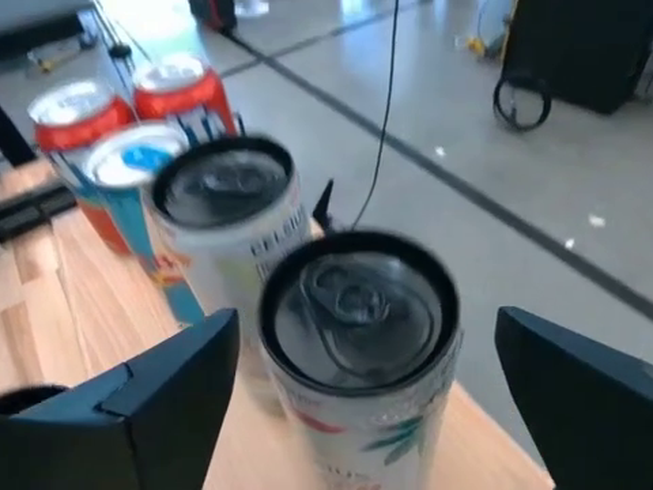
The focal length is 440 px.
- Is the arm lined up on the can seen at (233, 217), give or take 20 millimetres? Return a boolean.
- False
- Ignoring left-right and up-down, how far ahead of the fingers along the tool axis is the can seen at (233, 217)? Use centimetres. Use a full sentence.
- Ignoring sideways offset, the can seen at (233, 217) is ahead of the fingertips along the gripper's axis by 5 centimetres.
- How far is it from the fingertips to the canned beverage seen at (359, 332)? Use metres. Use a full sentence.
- From the end effector fingertips to the canned beverage seen at (359, 332) it is 0.01 metres.
